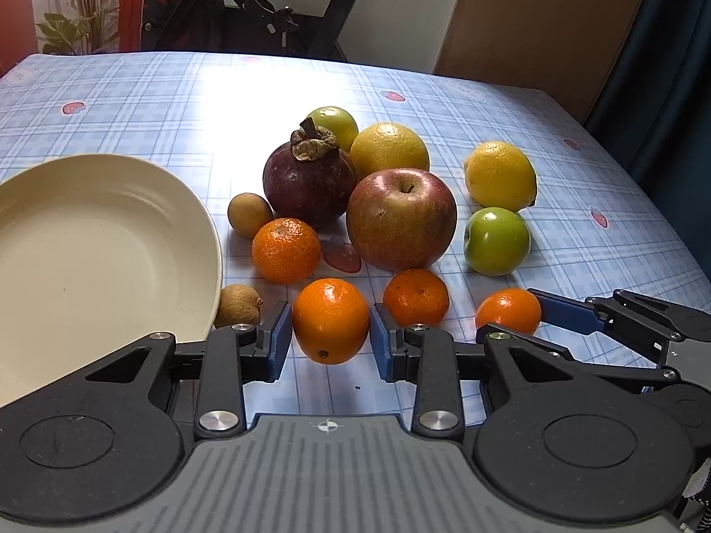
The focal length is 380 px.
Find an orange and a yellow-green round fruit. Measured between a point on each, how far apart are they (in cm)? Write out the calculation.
Orange: at (329, 312), depth ≈ 13.8 cm
Yellow-green round fruit: at (498, 175), depth ≈ 26.6 cm
Offset in the image plane ≈ 14.8 cm
Depth offset = 26.6 − 13.8 = 12.8 cm
Distance = √(offset in the image plane² + depth offset²) = √(14.8² + 12.8²) = 19.6 cm
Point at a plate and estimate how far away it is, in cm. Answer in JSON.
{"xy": [87, 254], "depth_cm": 19.2}
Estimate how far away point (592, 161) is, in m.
0.419
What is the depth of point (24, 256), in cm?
17.8
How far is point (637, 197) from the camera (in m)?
0.387
